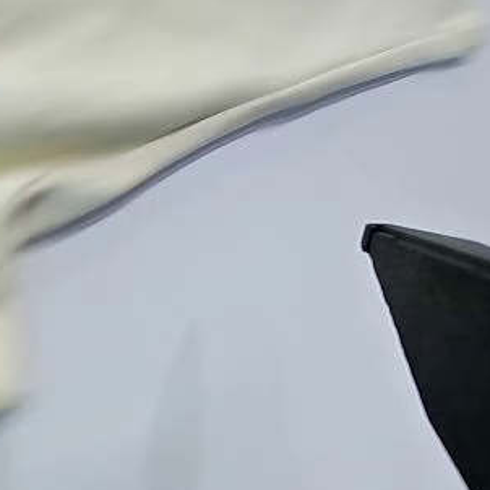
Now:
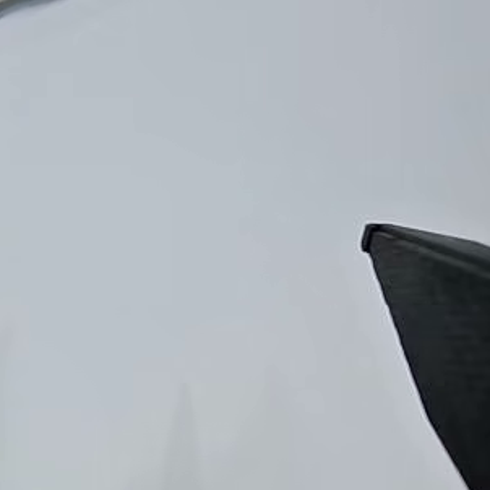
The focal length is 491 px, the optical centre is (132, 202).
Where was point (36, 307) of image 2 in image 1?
[125, 336]
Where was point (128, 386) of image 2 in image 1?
[185, 445]
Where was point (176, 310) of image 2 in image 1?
[253, 381]
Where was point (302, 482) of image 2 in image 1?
out of view
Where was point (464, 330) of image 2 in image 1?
on the gripper
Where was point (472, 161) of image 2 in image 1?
out of view
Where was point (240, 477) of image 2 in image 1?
out of view
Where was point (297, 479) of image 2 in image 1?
out of view
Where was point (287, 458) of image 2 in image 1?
out of view
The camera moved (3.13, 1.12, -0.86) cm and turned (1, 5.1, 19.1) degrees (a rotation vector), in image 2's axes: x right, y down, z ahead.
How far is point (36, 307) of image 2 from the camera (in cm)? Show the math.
Match in image 1: (125, 336)
Lens distortion: small
Corrected for the turn = (125, 336) rotated by (-1, -5.1, -19.1) degrees = (128, 347)
Shift in x = 128 - 36 = 92 px
Pixels from centre = 128 - 132 = -4 px
Depth = (focal length · move right - pixels from centre · move ahead) / shift = (491 · 3.13 - (-4) · (-0.86)) / 92 = (1536.83 - 3.44) / 92 = 1533.39 / 92 = 16.7 cm
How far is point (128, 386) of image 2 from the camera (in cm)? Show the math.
Match in image 1: (185, 445)
Lens distortion: small
Corrected for the turn = (185, 445) rotated by (-1, -5.1, -19.1) degrees = (220, 429)
Shift in x = 220 - 128 = 92 px
Pixels from centre = 220 - 132 = 88 px
Depth = (focal length · move right - pixels from centre · move ahead) / shift = (491 · 3.13 - 88 · (-0.86)) / 92 = (1536.83 - (-75.68)) / 92 = 1612.51 / 92 = 17.5 cm
